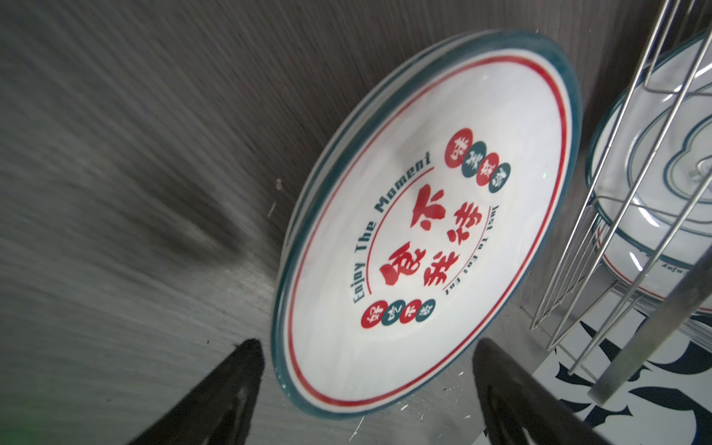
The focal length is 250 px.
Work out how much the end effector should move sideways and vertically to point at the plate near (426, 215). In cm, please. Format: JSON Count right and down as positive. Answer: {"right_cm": 3.4, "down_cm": -2.8}
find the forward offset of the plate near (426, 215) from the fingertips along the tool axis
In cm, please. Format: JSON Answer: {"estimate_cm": 5.4}
